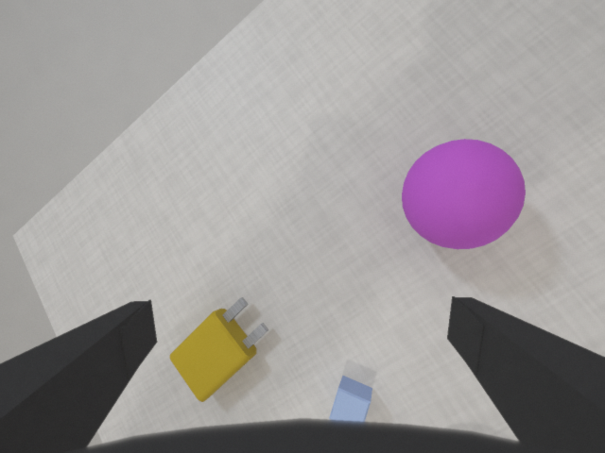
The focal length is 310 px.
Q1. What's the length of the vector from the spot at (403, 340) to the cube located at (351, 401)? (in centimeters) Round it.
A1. 5

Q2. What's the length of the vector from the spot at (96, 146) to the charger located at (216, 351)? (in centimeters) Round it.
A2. 113

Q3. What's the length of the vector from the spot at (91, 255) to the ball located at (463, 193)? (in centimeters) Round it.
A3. 28

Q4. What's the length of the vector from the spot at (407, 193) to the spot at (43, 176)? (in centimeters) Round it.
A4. 140

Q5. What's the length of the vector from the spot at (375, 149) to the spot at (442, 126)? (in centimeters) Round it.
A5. 4

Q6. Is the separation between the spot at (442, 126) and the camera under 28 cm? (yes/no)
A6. yes

